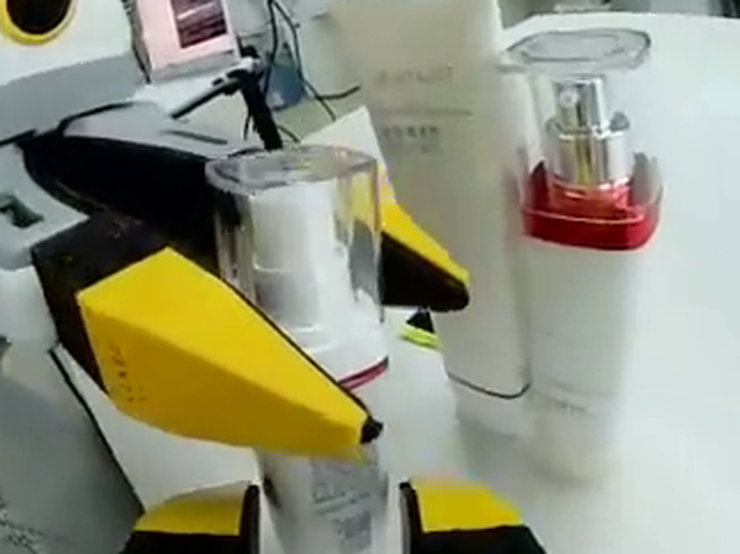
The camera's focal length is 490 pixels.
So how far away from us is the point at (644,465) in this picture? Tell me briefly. The depth of the point at (644,465) is 6.8 in.
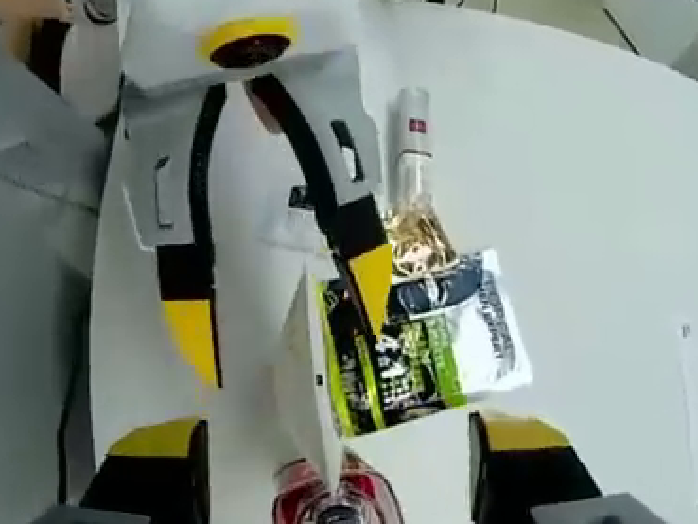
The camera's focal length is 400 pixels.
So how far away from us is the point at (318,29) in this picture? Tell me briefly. The depth of the point at (318,29) is 3.7 in.
